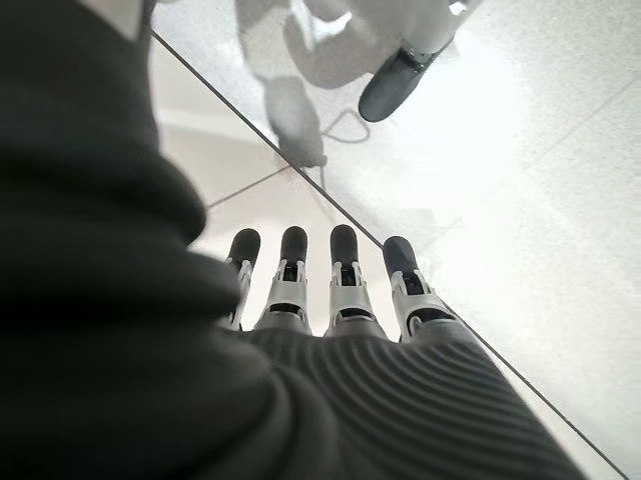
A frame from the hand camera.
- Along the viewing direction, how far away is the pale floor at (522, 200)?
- The depth is 51.5 cm.
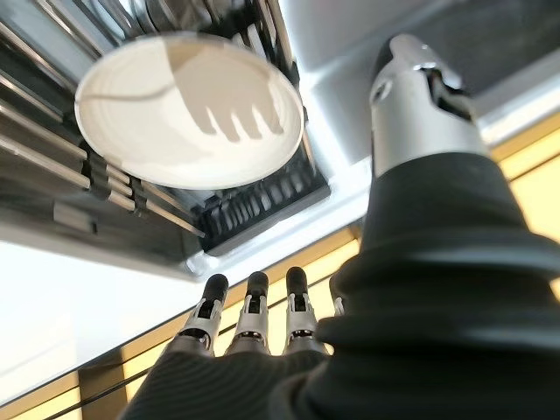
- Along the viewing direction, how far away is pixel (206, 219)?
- The depth is 40.7 cm.
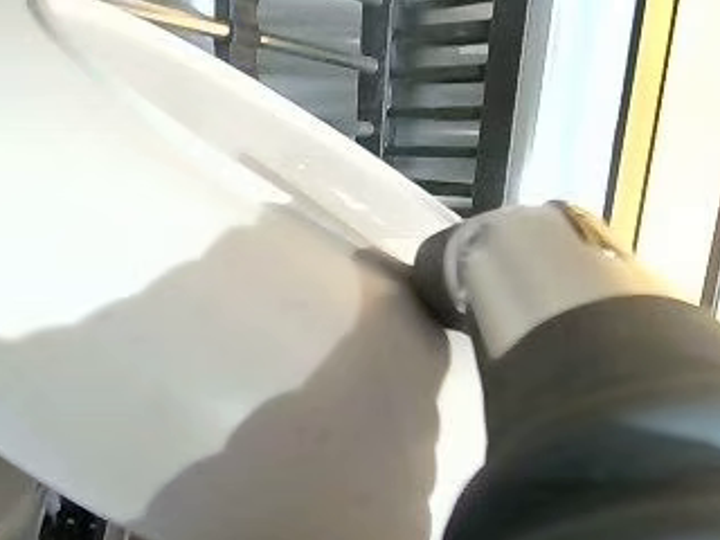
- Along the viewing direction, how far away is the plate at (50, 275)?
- The depth is 7.6 cm.
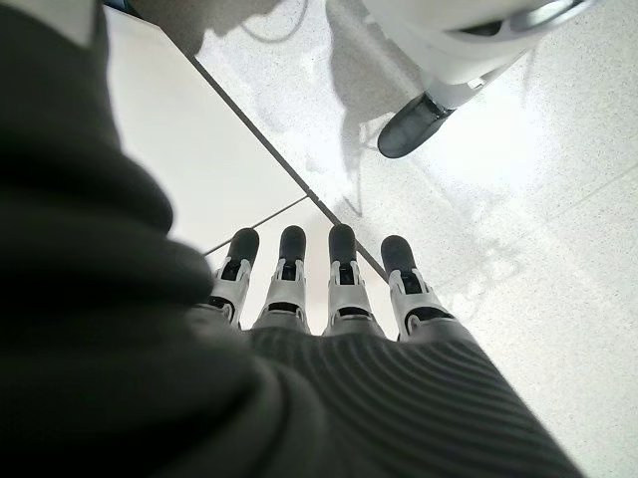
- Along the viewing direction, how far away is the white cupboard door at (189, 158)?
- The depth is 37.2 cm.
